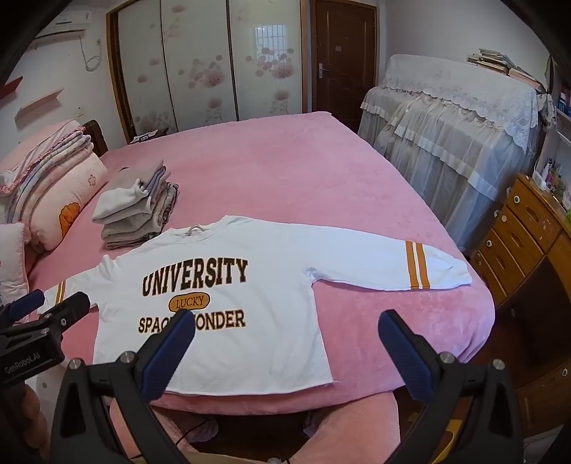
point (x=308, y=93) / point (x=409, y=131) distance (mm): 1324
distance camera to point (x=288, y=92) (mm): 1828
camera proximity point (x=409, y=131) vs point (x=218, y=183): point (x=218, y=183)
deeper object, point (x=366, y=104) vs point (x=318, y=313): point (x=366, y=104)
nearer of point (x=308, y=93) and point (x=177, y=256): point (x=177, y=256)
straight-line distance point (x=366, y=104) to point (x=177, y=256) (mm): 2046
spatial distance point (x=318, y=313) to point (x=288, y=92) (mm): 2239
